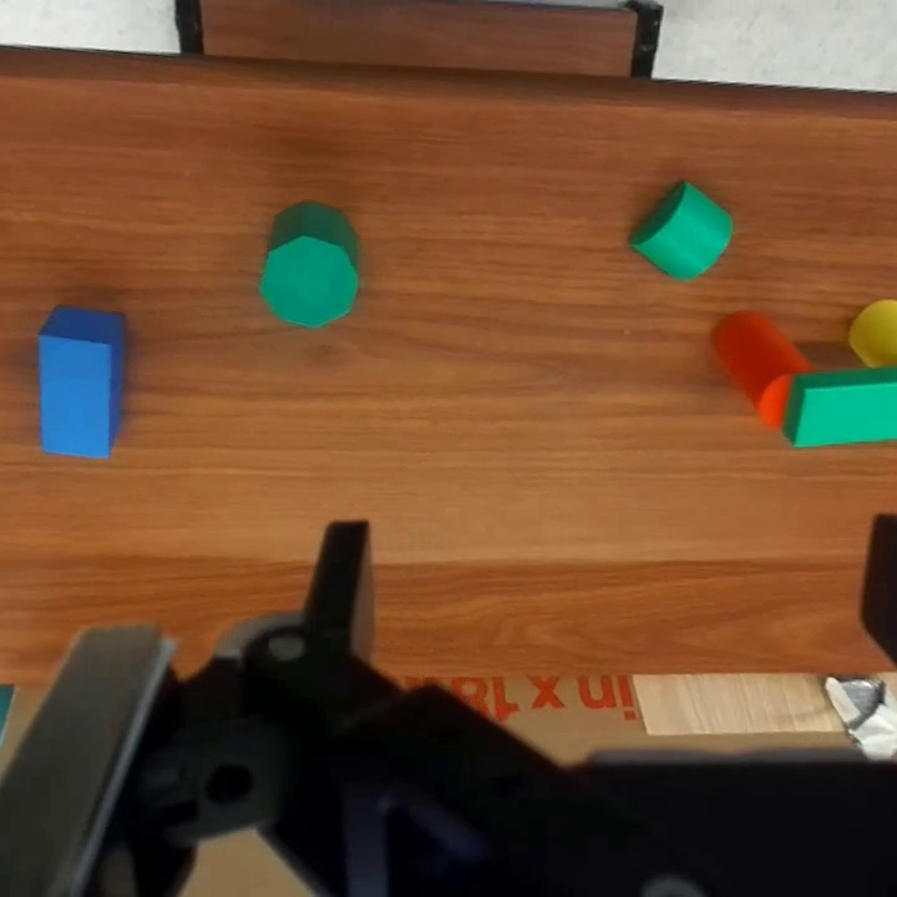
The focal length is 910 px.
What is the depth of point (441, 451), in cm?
46.6
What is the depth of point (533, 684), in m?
0.57
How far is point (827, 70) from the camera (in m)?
1.16
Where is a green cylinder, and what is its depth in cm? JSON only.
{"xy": [309, 285], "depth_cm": 36.6}
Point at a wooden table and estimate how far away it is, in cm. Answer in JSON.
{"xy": [469, 486], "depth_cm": 48.1}
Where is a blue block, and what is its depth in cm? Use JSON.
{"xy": [77, 398], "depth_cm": 39.3}
